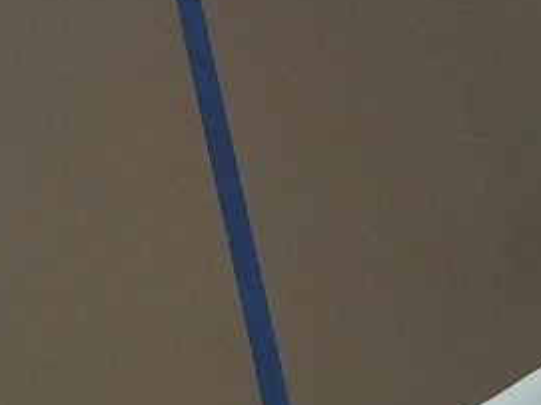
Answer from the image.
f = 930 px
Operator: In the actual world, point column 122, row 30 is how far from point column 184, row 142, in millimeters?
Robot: 54
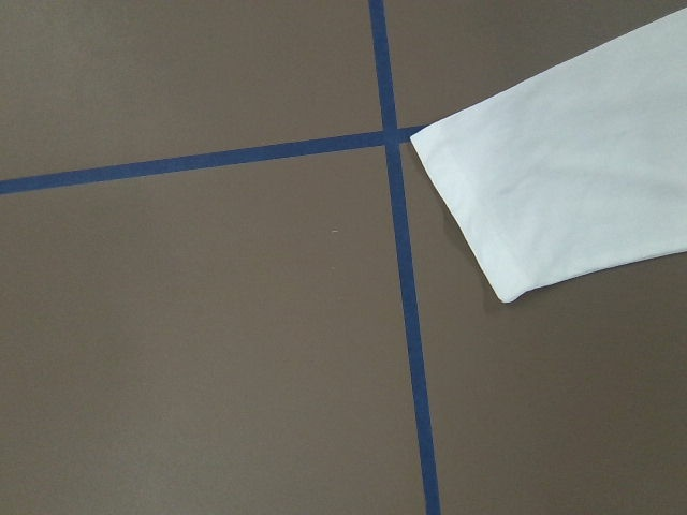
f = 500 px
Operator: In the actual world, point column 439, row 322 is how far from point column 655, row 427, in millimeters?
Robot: 159
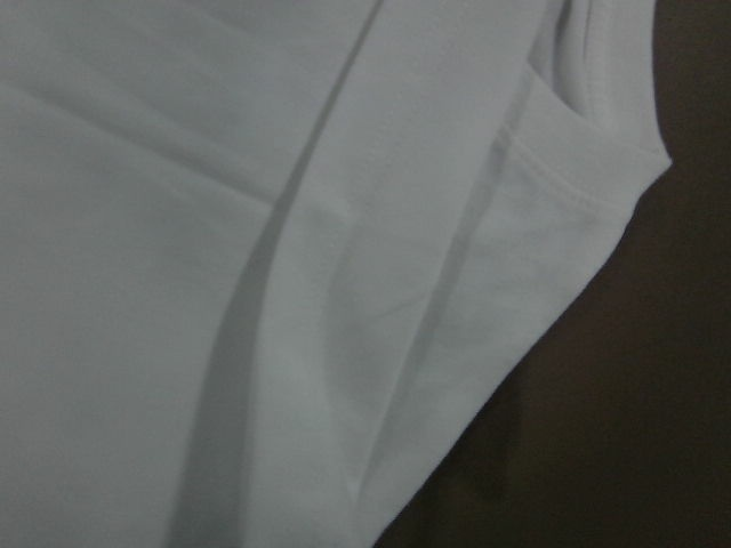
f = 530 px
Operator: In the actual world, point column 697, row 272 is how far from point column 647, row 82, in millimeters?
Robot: 70
